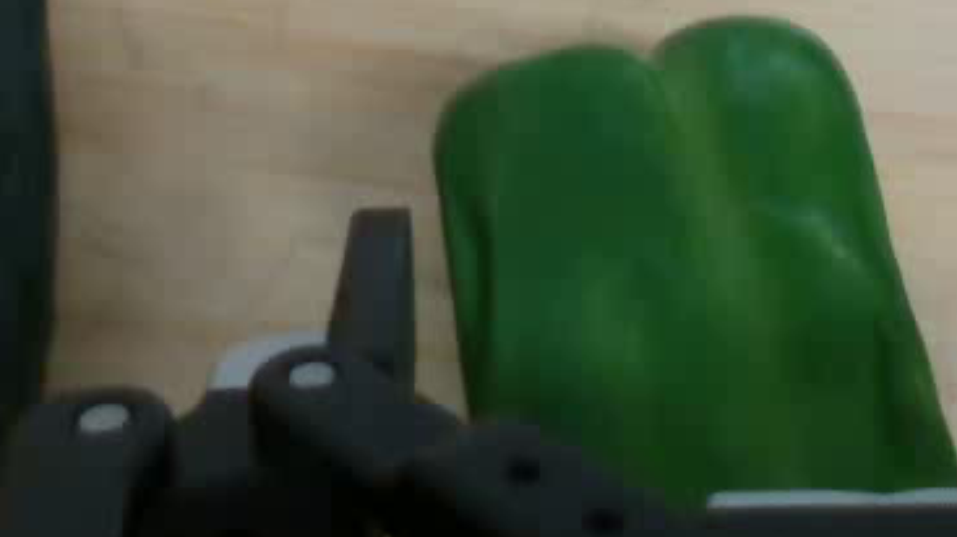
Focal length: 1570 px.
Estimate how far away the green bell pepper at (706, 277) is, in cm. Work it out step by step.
Real size ≈ 5.9 cm
Edge pixels: (457, 325), (890, 242)
Apparent size = √((890 − 457)² + (325 − 242)²) = 441 px
Depth = focal length × real size ÷ apparent size = 1570 × 5.9 ÷ 441 = 21.0 cm
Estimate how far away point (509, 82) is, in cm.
22.0
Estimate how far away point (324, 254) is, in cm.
25.7
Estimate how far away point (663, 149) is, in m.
0.21
